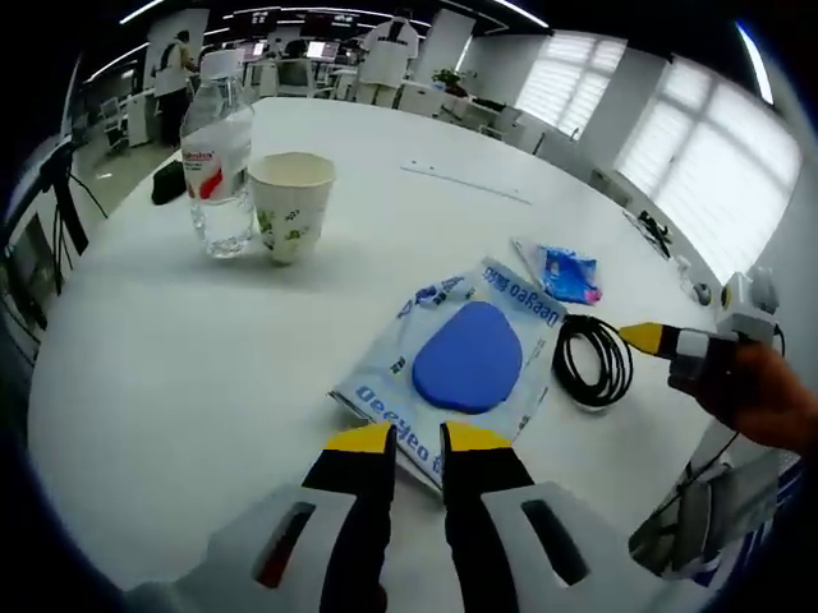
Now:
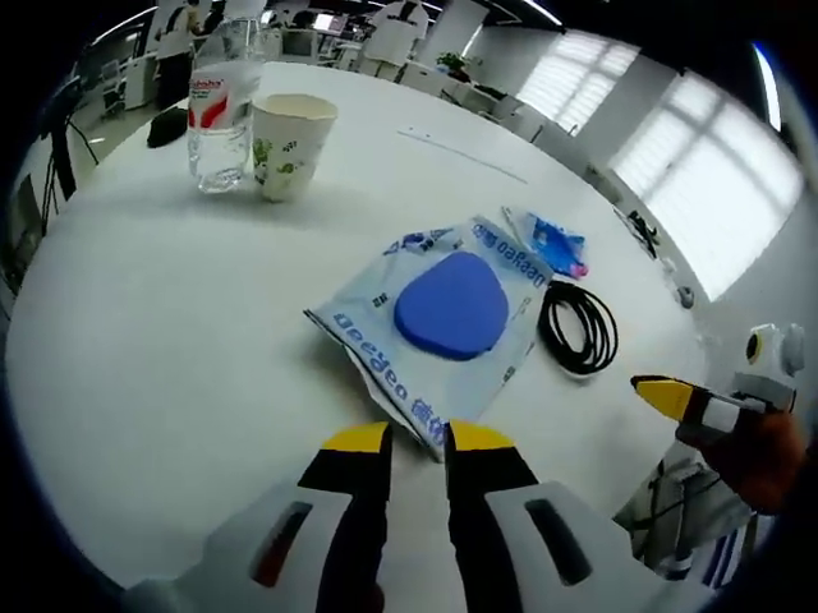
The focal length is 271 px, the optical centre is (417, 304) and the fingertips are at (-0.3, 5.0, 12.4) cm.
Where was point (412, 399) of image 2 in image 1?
[433, 457]
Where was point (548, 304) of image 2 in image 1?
[563, 341]
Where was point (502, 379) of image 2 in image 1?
[518, 428]
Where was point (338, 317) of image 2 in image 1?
[360, 391]
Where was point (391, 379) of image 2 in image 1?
[413, 443]
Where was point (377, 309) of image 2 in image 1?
[396, 375]
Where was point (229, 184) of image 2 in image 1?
[238, 247]
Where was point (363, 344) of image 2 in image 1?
[385, 413]
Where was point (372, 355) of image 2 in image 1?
[394, 423]
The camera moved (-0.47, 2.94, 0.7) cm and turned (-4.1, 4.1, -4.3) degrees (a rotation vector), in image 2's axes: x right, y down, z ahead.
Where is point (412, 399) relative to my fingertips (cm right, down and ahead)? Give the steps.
Same point in image 1: (433, 457)
Lens distortion: too large to triangulate
Depth ~ 13.9 cm
Right of the camera ~ -0.3 cm
Down from the camera ~ 5.1 cm
From the fingertips = (right, down, depth) - fingertips = (-0.3, 5.1, 13.9) - (-0.3, 5.0, 12.4) = (0.0, 0.1, 1.5) cm
Would closing now pinch that exact spot? maybe
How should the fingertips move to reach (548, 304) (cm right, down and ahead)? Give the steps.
Same point in image 1: (563, 341)
Lens distortion: too large to triangulate
Depth ~ 24.9 cm
Right of the camera ~ 13.2 cm
Down from the camera ~ 0.0 cm
From the fingertips = (right, down, depth) - fingertips = (13.2, 0.0, 24.9) - (-0.3, 5.0, 12.4) = (13.5, -5.0, 12.5) cm
Would closing now pinch that exact spot? no
